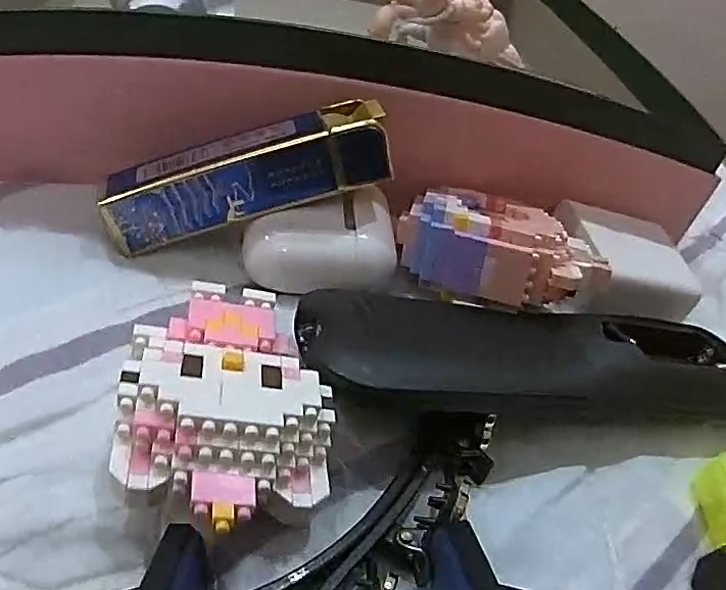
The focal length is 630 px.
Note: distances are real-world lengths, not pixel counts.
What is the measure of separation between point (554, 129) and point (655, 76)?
3.97 inches

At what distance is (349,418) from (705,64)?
5.467 ft

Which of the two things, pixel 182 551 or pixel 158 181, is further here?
pixel 158 181

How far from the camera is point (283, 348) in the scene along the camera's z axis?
13.3 centimetres

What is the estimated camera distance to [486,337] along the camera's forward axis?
5.82 inches

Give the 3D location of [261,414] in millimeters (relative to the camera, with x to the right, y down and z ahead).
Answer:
(-18, 22, 113)

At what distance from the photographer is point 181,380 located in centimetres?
11.3

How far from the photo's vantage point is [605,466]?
15.4cm

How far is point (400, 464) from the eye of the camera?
0.14 m

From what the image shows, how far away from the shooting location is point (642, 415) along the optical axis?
16.0cm

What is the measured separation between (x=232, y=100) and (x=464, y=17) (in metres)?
0.15

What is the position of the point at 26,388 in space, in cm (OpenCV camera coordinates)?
(-7.5, 1.9, 12.5)

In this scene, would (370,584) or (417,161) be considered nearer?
(370,584)

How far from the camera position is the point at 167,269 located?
163mm

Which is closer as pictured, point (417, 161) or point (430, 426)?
point (430, 426)

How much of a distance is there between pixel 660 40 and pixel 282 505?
157.6cm

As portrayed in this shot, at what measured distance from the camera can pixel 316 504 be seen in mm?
114

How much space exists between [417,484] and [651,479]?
0.07 meters

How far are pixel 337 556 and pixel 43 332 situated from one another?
0.09 metres

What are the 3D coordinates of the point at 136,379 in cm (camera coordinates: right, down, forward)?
(-4.4, 1.6, 11.6)

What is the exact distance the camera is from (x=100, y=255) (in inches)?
6.30

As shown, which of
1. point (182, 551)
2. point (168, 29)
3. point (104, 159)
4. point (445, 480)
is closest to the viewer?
point (182, 551)

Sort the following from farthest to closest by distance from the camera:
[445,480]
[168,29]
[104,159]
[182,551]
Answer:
[104,159], [168,29], [445,480], [182,551]
